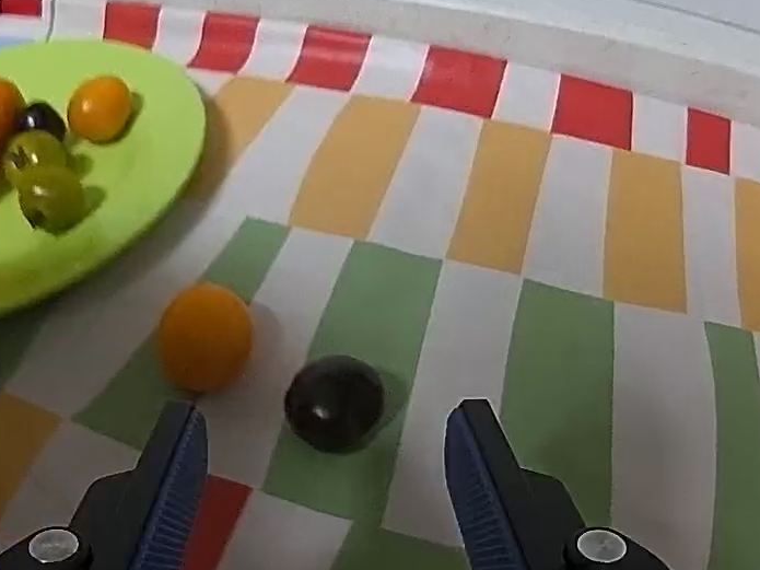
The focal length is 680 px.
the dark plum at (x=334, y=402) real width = 3 centimeters
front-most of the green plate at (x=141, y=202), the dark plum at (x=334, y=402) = the dark plum
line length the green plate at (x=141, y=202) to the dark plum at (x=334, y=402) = 12 centimeters
